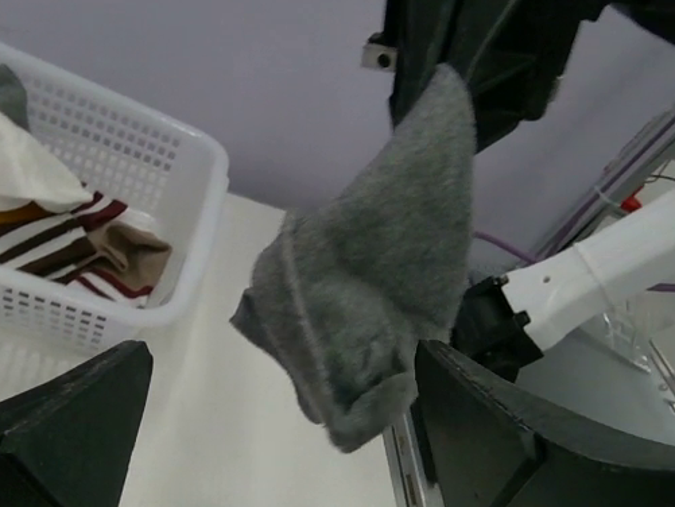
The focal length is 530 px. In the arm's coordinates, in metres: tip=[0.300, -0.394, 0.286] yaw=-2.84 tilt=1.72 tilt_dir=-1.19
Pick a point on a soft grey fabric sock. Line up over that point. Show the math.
Soft grey fabric sock: pixel (359, 279)
Where the gripper would land: (281, 348)
Gap right in the image ≈ 0.014 m
Gap up in the image ≈ 0.011 m
Image right, in the arm's axes = (cos(yaw), sin(yaw)) = (cos(-2.84), sin(-2.84)) = (-0.955, -0.297)
Image up, in the arm's axes = (-sin(yaw), cos(yaw)) = (0.297, -0.955)
Move = gap right · image right + gap up · image up = 0.014 · (-0.955, -0.297) + 0.011 · (0.297, -0.955) = (-0.010, -0.015) m
Target = tip + move = (0.300, -0.394) + (-0.010, -0.015) = (0.290, -0.409) m
Length of the move = √((-0.010)² + (-0.015)²) = 0.018 m
Lined up to begin with (within 0.02 m)? 0.018 < 0.02, so yes
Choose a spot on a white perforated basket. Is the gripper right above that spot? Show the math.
White perforated basket: pixel (134, 154)
Where the gripper would land: (281, 348)
Gap right in the image ≈ -0.096 m
Gap up in the image ≈ 0.391 m
Image right, in the arm's axes = (cos(yaw), sin(yaw)) = (cos(-2.84), sin(-2.84)) = (-0.955, -0.297)
Image up, in the arm's axes = (-sin(yaw), cos(yaw)) = (0.297, -0.955)
Move = gap right · image right + gap up · image up = -0.096 · (-0.955, -0.297) + 0.391 · (0.297, -0.955) = (0.208, -0.345) m
Target = tip + move = (0.300, -0.394) + (0.208, -0.345) = (0.508, -0.739) m
Length of the move = √(0.208² + (-0.345)²) = 0.403 m
Lined up (within 0.02 m)? 0.403 ≥ 0.02, so no
